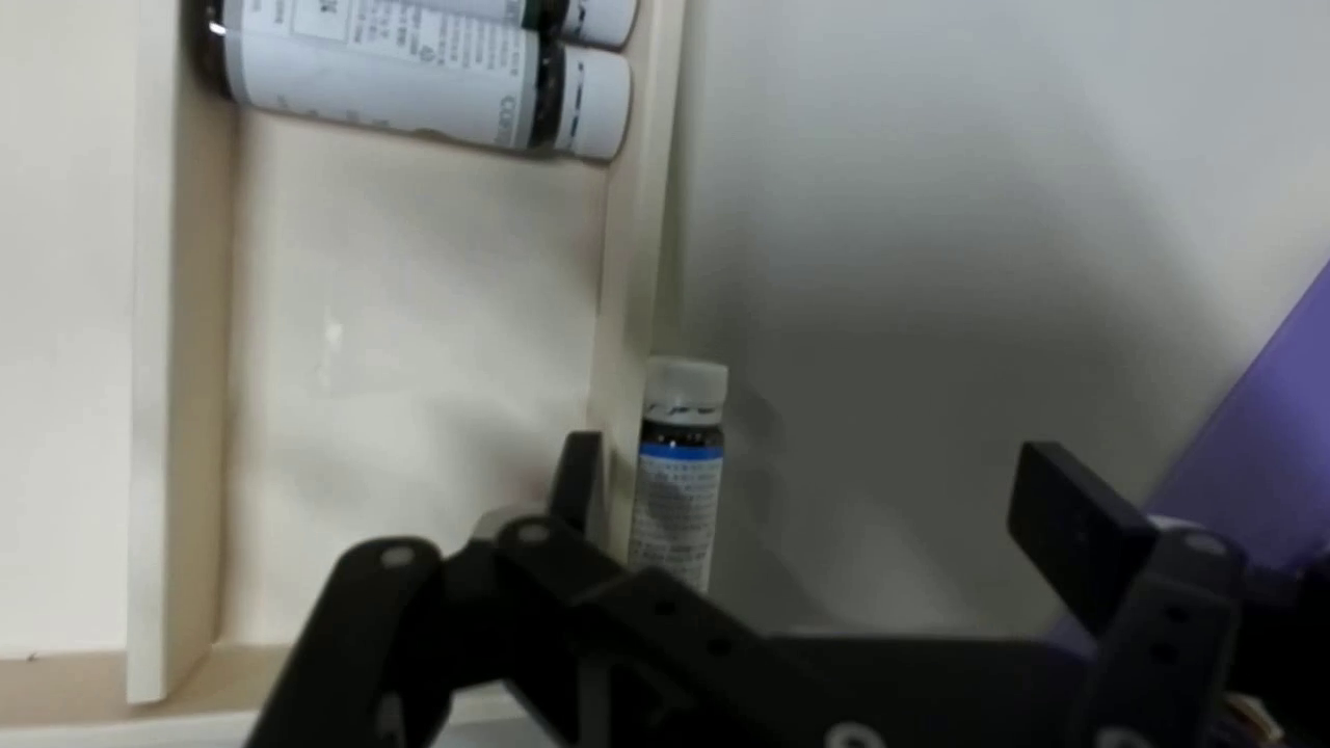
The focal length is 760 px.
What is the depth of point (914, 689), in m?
0.087
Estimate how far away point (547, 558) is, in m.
0.109
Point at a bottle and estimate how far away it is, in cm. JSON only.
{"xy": [681, 484], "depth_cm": 17.8}
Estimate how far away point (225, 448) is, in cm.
16.9
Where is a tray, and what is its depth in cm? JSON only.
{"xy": [635, 240], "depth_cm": 17.0}
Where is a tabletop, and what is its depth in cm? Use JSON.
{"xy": [905, 209], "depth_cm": 20.8}
